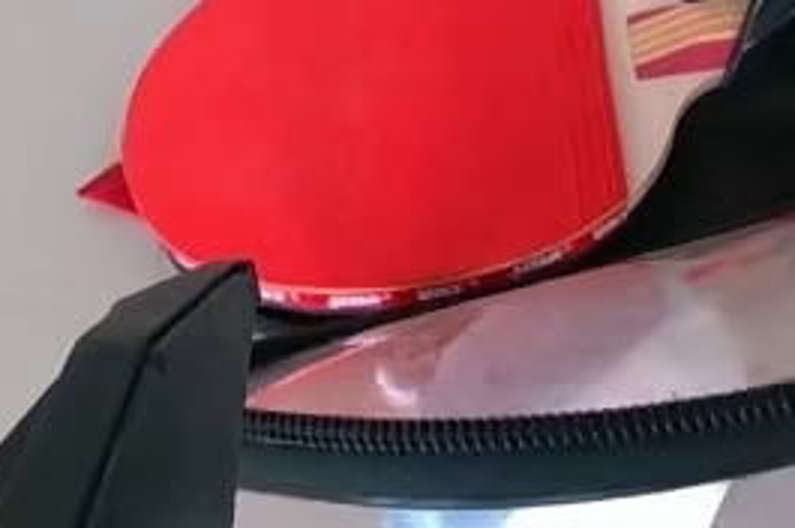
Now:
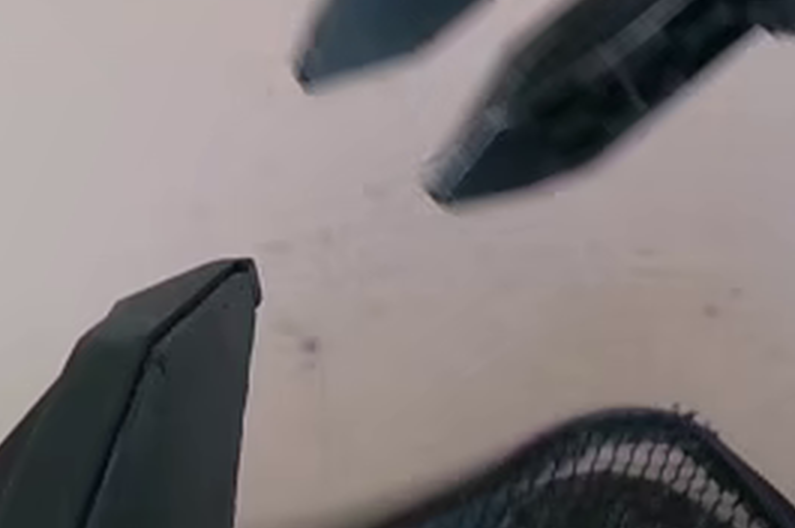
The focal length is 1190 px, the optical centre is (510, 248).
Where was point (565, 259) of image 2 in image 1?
out of view
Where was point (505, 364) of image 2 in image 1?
out of view
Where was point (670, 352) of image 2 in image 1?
out of view
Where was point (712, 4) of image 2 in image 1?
moved
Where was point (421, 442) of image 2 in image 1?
out of view
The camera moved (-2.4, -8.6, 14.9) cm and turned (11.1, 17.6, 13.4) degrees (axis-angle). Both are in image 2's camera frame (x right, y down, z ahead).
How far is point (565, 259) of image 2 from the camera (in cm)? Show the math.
In image 1: out of view, so can't triangulate
Depth by eye ≈ 36.8 cm
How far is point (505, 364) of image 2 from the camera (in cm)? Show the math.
In image 1: out of view, so can't triangulate
Depth by eye ≈ 33.5 cm
